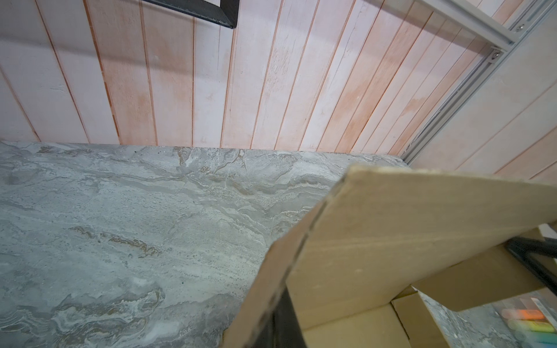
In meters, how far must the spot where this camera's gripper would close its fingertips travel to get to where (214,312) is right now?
0.207

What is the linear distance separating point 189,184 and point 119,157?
14.0 cm

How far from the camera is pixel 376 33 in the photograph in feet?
1.399

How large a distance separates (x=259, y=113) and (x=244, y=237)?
0.270m

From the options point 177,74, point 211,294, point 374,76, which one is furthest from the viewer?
point 374,76

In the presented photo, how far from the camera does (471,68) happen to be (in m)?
0.582

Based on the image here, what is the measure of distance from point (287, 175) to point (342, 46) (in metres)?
0.289

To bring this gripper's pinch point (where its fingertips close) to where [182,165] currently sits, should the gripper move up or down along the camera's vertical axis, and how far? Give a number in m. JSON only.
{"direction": "up", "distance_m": 0.077}

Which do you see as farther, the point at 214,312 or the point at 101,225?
the point at 101,225

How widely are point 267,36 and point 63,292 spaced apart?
1.510 ft

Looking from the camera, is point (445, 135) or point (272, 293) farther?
point (445, 135)

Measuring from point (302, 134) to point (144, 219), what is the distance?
16.09 inches

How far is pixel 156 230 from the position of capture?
301 millimetres

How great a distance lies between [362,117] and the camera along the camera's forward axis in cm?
57.2

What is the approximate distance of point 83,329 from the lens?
0.687 feet

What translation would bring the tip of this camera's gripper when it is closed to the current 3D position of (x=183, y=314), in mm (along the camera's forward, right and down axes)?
(148, -110, 106)

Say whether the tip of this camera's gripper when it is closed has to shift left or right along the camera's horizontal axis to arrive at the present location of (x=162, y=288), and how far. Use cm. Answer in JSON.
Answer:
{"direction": "left", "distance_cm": 14.2}

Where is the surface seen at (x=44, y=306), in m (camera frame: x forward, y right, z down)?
(0.213, -0.250, 0.130)

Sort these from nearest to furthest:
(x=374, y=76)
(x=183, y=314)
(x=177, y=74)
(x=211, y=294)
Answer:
(x=183, y=314) → (x=211, y=294) → (x=177, y=74) → (x=374, y=76)

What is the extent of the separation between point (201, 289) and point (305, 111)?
42.1 cm

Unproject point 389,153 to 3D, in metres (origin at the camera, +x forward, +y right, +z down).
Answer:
(0.732, 0.439, -0.090)

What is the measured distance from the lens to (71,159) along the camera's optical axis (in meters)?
0.341

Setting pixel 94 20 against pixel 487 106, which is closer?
pixel 94 20

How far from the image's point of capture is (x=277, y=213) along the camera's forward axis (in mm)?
390

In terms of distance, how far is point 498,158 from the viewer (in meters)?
0.553

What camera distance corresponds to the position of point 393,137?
0.679 meters

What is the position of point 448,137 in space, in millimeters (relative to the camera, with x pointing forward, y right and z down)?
(649, 586, -131)
